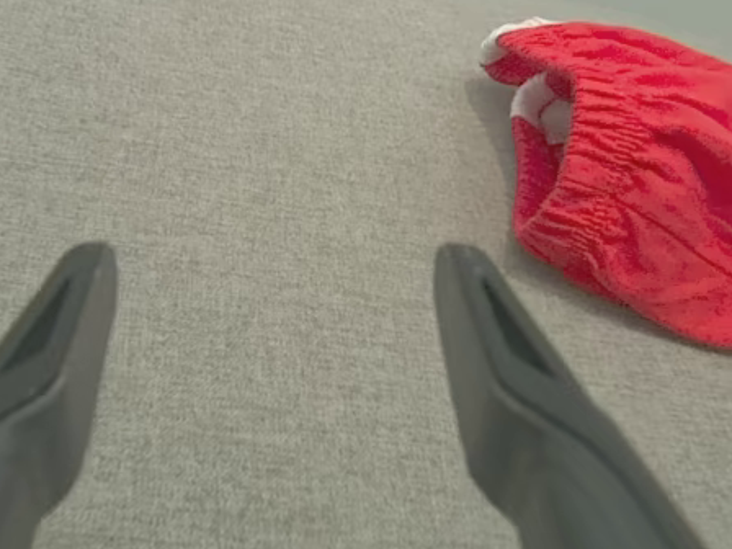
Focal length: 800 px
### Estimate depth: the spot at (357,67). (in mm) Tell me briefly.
The depth of the spot at (357,67) is 304 millimeters.

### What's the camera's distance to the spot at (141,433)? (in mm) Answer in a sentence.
The spot at (141,433) lies at roughly 176 millimeters from the camera.

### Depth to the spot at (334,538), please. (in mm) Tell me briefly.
The depth at the spot at (334,538) is 176 millimeters.

